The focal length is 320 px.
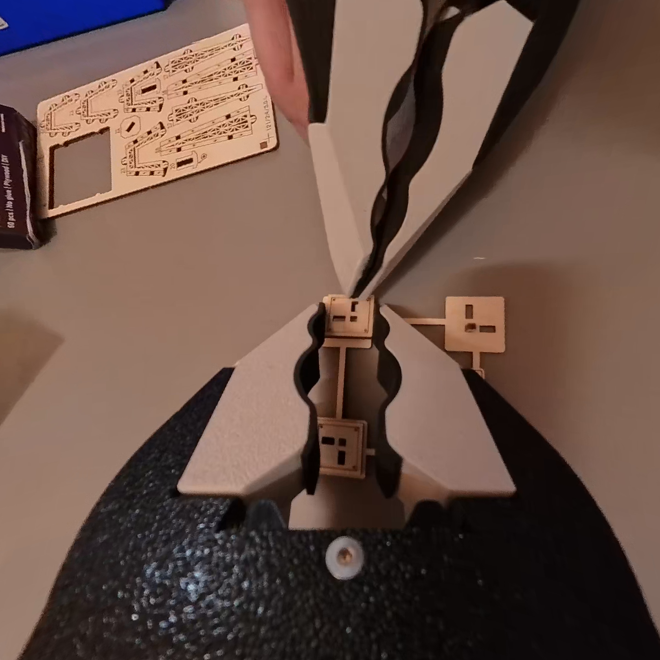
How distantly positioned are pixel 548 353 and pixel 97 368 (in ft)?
0.77

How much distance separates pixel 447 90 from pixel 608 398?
0.431ft

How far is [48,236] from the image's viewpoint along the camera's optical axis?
0.710ft

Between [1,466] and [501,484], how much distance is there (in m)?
0.26

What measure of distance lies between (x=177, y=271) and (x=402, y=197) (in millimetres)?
135

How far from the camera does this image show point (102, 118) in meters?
0.22

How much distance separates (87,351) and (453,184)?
0.21 meters

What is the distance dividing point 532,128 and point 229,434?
0.623 ft

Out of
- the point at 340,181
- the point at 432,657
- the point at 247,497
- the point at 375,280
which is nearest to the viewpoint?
the point at 432,657

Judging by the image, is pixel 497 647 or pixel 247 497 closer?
pixel 497 647

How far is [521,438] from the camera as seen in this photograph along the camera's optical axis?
0.07 meters

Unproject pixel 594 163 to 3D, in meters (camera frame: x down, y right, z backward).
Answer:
(-0.077, 0.123, -0.142)

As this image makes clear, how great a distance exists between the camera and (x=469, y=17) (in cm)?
9.2

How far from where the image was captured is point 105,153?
218 mm

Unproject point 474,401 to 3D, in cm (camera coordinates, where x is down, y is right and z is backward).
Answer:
(1.9, 3.9, -8.2)

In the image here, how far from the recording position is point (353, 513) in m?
0.14

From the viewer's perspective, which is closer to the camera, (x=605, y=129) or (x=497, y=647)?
(x=497, y=647)

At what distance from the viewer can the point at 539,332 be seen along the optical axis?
13.5 centimetres

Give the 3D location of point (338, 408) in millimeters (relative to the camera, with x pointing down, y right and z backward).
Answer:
(37, 5, -148)

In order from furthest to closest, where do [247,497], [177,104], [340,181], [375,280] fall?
[177,104] > [375,280] > [340,181] > [247,497]

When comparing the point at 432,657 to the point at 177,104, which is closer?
the point at 432,657

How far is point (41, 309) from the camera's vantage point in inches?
8.12

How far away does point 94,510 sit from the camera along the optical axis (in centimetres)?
6.3
